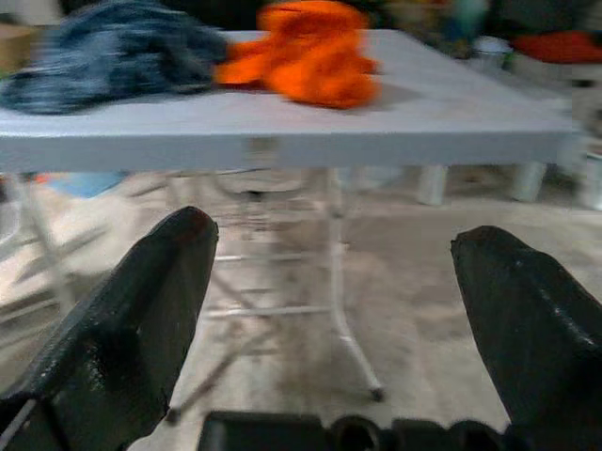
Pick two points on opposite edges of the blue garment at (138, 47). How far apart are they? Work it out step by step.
Physical size ≈ 24.4 cm
Opposite edges: (32, 65), (219, 35)
Size in the image = √((219 − 32)² + (65 − 35)²) = 189 px
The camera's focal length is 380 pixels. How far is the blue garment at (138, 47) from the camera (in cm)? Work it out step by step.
Distance = focal length × physical size ÷ size in the image = 380 × 24.4 ÷ 189 = 49.1 cm
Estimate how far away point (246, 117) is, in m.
0.43
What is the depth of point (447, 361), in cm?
101.6
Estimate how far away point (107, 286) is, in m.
0.06
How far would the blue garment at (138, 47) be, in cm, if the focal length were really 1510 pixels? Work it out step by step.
Distance = focal length × physical size ÷ size in the image = 1510 × 24.4 ÷ 189 = 194.9 cm
